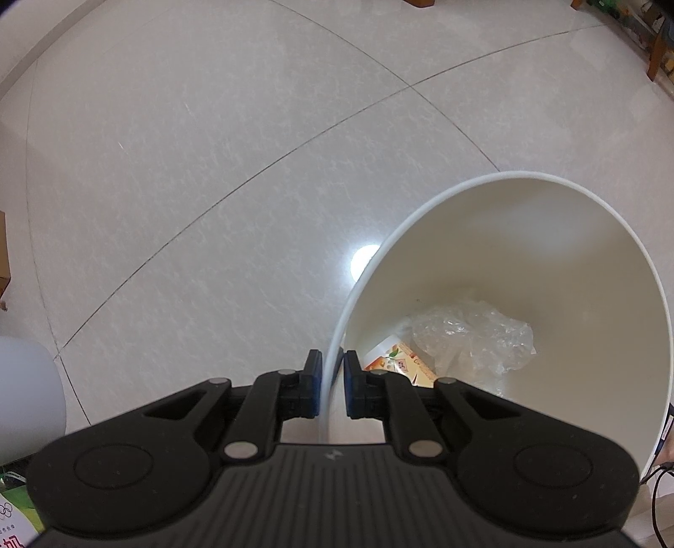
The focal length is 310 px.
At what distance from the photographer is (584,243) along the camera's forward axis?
5.60 inches

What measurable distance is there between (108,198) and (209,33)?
1.427ft

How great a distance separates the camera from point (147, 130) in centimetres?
44.5

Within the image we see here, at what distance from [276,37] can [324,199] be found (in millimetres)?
398

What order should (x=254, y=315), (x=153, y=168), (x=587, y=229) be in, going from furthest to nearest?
(x=153, y=168) → (x=254, y=315) → (x=587, y=229)

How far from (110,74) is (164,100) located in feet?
0.948

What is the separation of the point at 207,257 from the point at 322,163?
203 mm

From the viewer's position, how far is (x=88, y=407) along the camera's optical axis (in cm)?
35.8

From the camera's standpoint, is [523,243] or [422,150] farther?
[422,150]

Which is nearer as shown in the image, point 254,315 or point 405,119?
point 254,315

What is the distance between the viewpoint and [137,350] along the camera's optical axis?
375mm

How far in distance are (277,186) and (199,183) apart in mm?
122

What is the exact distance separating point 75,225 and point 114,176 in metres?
0.116

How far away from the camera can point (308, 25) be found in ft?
1.599

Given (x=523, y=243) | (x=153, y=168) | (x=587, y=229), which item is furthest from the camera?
(x=153, y=168)

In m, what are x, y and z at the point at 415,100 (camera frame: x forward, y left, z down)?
(0.438, -0.134, -0.293)

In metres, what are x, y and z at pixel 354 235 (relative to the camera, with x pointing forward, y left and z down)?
(0.396, -0.027, -0.058)

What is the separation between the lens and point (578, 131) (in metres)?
0.431

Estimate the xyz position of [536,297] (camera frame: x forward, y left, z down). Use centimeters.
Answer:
(20.8, -15.7, 1.2)

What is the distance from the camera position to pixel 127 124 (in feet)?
1.484

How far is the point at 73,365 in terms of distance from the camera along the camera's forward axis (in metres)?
0.371

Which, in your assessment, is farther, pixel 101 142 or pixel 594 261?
pixel 101 142

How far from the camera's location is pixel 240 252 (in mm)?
396
